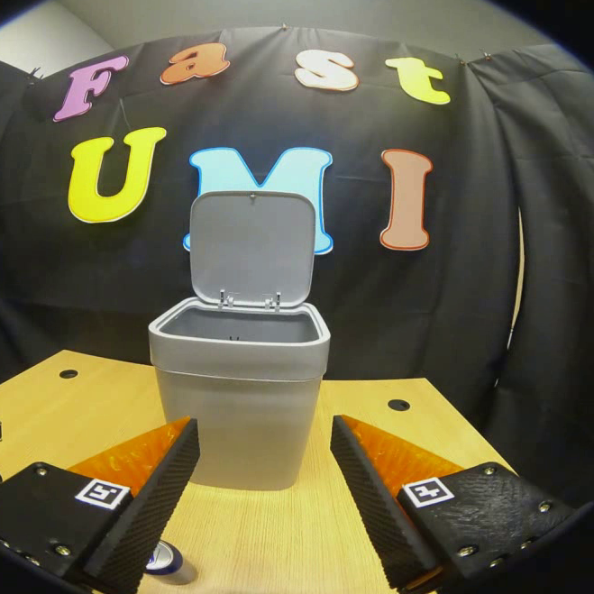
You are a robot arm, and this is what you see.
> Distance of the grey bin near (228, 388) relative to the lid near (251, 226) (cm)?
26.7
> As seen in the photo, which lies farther from the camera: the grey bin or the lid near (251, 226)?
lid
> teleop here, will the lid near (251, 226) fit between the pads at 10 cm open?
no
